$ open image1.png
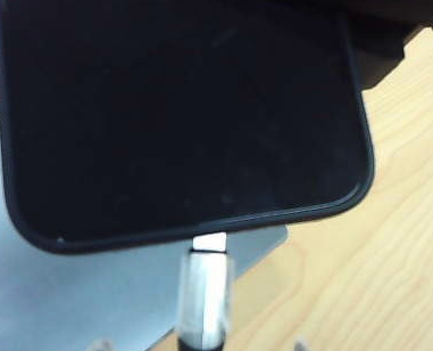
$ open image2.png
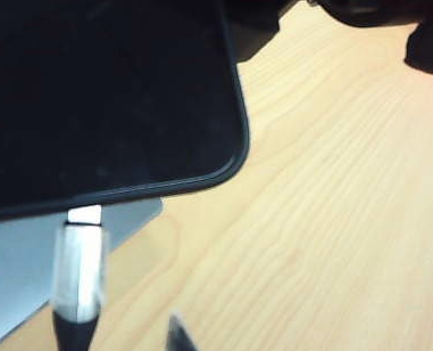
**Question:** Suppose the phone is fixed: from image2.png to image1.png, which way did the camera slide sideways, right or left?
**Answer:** left

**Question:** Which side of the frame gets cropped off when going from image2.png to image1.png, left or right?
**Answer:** right

